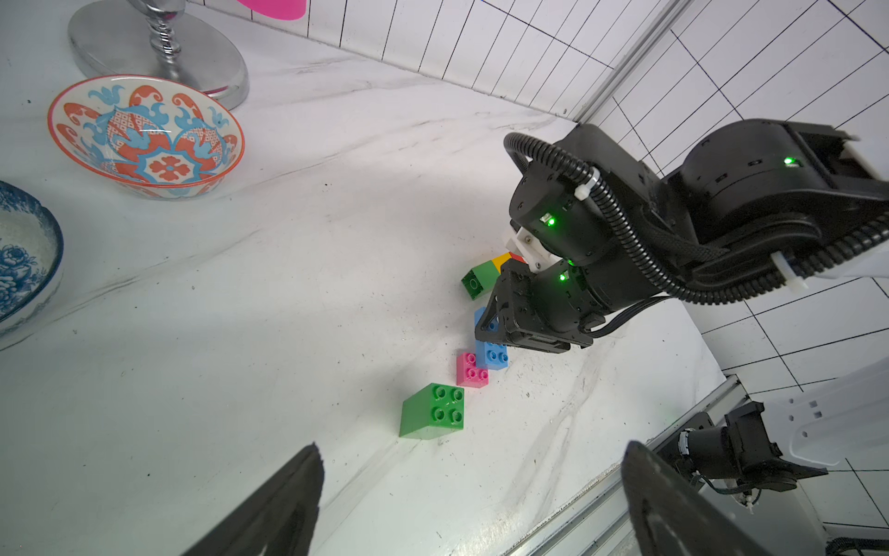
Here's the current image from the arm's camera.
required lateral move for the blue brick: Right
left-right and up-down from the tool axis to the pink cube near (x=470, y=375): Right 12 millimeters, then down 156 millimeters
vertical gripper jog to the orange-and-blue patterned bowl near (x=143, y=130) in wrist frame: Up 73 millimeters
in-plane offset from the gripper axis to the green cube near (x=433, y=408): Left 21 millimeters, then down 113 millimeters
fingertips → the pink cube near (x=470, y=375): 255 millimeters
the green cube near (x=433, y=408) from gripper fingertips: 165 millimeters
